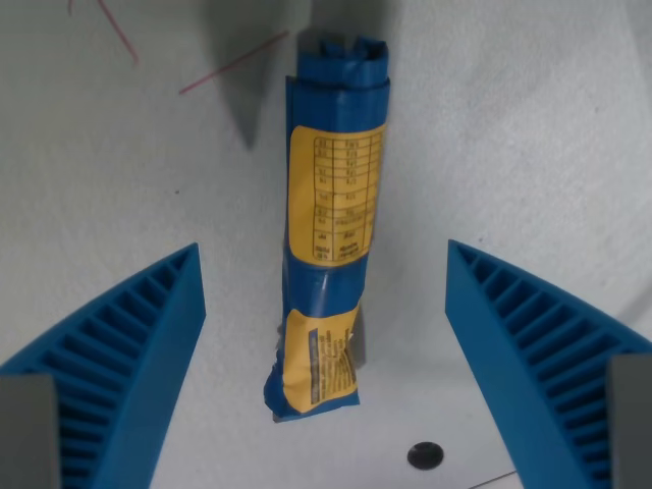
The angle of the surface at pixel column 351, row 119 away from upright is 81°.
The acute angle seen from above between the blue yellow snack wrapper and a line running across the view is 87°.
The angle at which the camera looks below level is 64°.
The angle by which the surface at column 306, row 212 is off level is 35°.
